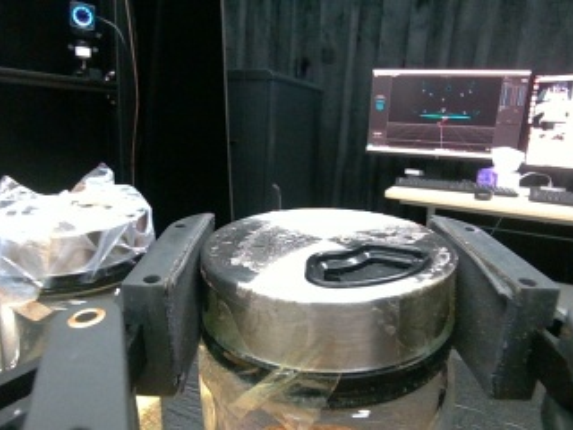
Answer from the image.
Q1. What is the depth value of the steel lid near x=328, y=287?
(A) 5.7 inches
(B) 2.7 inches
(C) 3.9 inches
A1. (B)

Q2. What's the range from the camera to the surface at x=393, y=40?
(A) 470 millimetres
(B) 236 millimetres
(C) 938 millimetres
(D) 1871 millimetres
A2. (D)

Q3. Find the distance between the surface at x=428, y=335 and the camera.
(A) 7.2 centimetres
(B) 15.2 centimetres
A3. (A)

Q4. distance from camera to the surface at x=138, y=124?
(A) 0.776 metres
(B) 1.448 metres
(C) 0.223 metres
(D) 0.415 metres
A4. (B)

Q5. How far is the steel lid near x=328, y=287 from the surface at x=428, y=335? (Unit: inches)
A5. 0.8 inches.

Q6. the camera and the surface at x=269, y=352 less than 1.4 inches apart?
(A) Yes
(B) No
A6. (B)

